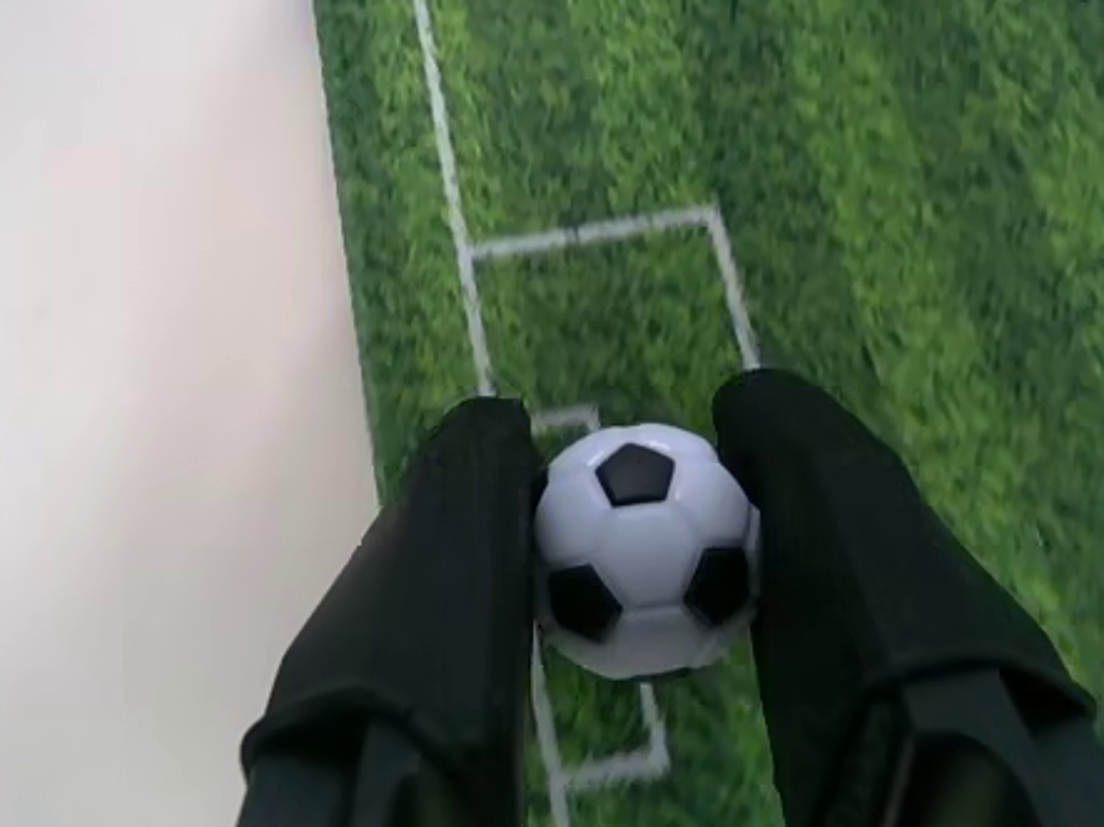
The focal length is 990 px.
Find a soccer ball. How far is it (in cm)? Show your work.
Pixel: (644, 546)
Edges: (647, 424), (647, 678)
Size in the image = 678 - 424 = 254 px
Real size: about 2.2 cm
Distance from the camera = focal length * real size / size in the image = 990 * 2.2 / 254 = 8.6 cm
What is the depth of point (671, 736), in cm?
10.3
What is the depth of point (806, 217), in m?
0.121
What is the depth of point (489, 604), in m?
0.066
